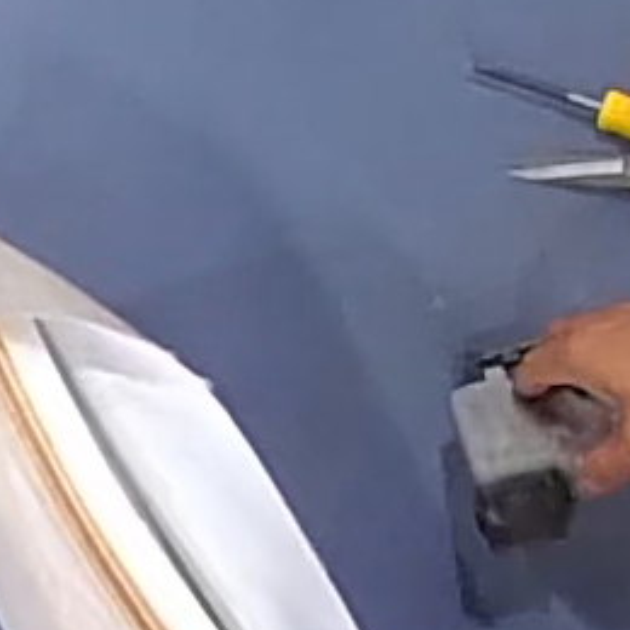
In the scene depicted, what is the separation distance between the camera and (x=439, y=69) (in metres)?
0.861

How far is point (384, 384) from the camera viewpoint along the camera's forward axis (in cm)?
78.1

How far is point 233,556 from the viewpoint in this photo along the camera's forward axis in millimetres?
564

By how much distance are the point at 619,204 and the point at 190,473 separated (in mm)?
352

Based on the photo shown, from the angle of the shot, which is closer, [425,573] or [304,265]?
[425,573]

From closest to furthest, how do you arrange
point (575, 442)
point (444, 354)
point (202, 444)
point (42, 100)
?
point (202, 444)
point (575, 442)
point (444, 354)
point (42, 100)

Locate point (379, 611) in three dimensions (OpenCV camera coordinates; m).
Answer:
(0.034, 0.157, 0.723)

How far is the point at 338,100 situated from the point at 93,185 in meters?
0.161

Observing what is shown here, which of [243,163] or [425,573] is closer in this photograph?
[425,573]

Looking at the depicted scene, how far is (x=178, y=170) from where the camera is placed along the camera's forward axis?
2.784 ft

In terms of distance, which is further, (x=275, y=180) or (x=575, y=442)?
(x=275, y=180)

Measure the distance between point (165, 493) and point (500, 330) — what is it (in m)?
0.283

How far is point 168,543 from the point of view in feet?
1.846

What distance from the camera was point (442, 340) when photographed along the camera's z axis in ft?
2.588

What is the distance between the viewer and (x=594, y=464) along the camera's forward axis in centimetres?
64.6

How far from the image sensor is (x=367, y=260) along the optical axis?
2.656ft

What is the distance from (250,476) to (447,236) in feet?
0.934

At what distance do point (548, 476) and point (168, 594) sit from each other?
0.686 feet

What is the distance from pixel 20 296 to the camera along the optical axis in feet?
1.911

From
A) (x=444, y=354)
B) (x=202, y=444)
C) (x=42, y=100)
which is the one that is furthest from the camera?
(x=42, y=100)

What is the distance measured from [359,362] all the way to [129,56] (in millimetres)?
266

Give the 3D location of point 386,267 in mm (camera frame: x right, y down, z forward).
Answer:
(42, -28, 809)

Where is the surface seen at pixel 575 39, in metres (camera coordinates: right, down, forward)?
(0.162, -0.171, 0.850)
